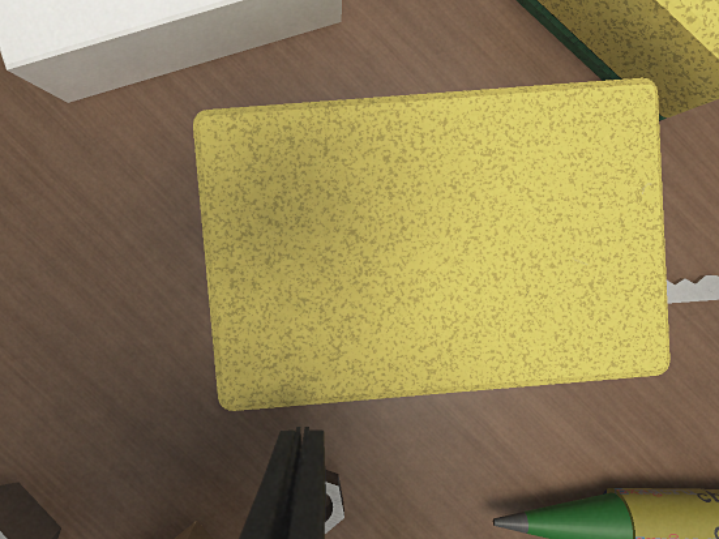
Which one's nearer, point <300, 338> or point <702, 324>?
Answer: Pretty sure it's point <300, 338>.
Kindly provide the distance between the marker at <654, 523> and the sponge at <433, 243>.
Answer: Somewhere around 9.9 cm.
distance from camera to the sponge at <433, 243>?
Answer: Maybe 12.4 cm.
Say whether point <61, 65> sits closer to the lens than point <390, 538> does.
Answer: yes
From where this photo was taken, how far away is the marker at <654, 523>?
Answer: 14.4 cm from the camera.
